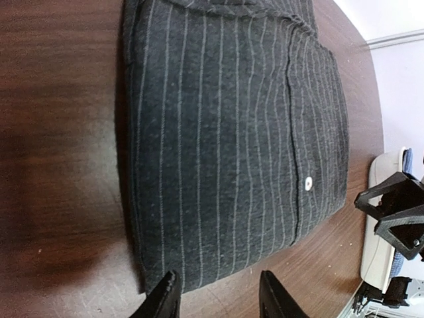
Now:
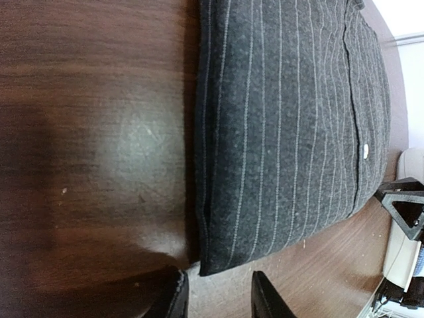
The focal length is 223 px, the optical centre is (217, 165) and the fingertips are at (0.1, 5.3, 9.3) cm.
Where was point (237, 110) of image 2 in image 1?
[152, 187]
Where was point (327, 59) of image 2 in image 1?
[260, 104]
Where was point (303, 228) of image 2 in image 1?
[232, 265]
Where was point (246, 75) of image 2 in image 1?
[158, 155]
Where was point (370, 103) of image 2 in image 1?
[316, 133]
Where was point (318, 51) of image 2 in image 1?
[243, 104]
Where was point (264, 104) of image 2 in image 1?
[179, 173]
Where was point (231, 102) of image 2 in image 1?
[146, 181]
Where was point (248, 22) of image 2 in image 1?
[159, 103]
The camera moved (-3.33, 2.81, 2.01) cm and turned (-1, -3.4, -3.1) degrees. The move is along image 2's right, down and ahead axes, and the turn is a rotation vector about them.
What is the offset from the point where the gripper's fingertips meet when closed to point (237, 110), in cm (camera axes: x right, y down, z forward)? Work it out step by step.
Match in image 1: (152, 187)
Lens distortion: small
Corrected for the turn = (152, 187) rotated by (1, 3.4, 3.1) degrees = (165, 180)
Parallax in x = 165 - 237 = -72 px
Pixels from centre = 165 - 217 = -52 px
Depth = (focal length · move right - pixels from centre · move ahead) / parallax = (223 · (-3.33) - (-52) · 2.01) / (-72) = (-742.59 - (-104.52)) / (-72) = -638.07 / (-72) = 8.9 cm
Right of the camera = (x - centre x) · depth / focal length = (237 - 217) · 8.9 / 223 = 0.8 cm
Down from the camera = (y - centre y) · depth / focal length = (110 - 165) · 8.9 / 223 = -2.2 cm
From the fingertips = (right, down, depth) - fingertips = (0.8, -2.2, 8.9) - (0.1, 5.3, 9.3) = (0.7, -7.5, -0.4) cm
Between the fingers? no
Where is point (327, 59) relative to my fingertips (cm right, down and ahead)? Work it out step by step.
Match in image 1: (260, 104)
Lens distortion: too large to triangulate
Estimated depth ≈ 12.0 cm
Right of the camera ≈ 7.0 cm
Down from the camera ≈ -6.8 cm
From the fingertips = (right, down, depth) - fingertips = (7.0, -6.8, 12.0) - (0.1, 5.3, 9.3) = (6.9, -12.1, 2.7) cm
Between the fingers? no
